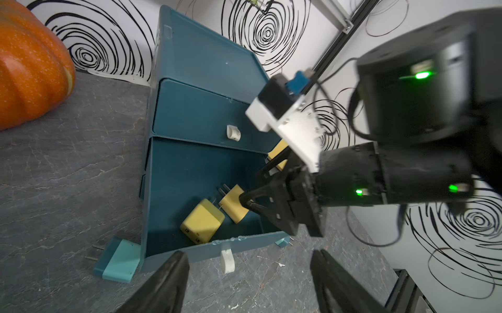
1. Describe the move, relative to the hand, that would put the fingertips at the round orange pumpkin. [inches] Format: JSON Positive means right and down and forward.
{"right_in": -11.2, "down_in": -4.1, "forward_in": 8.6}
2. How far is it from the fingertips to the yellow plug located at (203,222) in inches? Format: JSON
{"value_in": 6.0}
